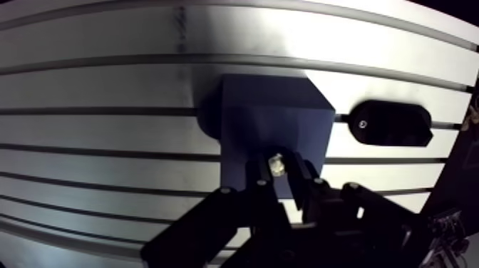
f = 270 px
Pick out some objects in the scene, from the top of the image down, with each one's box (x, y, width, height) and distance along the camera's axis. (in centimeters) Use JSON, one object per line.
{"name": "dark blue box", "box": [220, 74, 115, 124], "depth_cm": 17.0}
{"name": "black plastic part", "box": [347, 100, 86, 47], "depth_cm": 22.7}

